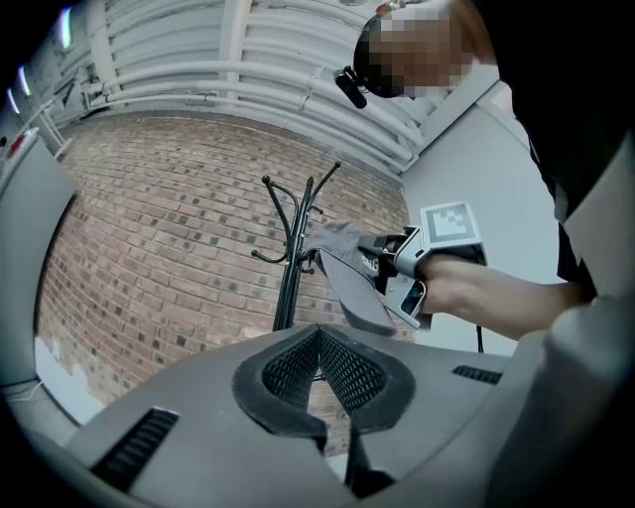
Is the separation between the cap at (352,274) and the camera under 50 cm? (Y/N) Y
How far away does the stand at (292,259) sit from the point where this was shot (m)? Approx. 0.425 m
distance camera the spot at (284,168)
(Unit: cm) Approx. 89.5 cm
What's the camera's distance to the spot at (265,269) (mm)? Approx. 672 mm
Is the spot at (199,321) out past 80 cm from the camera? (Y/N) N
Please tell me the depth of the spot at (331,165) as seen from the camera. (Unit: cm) Approx. 107.0 cm
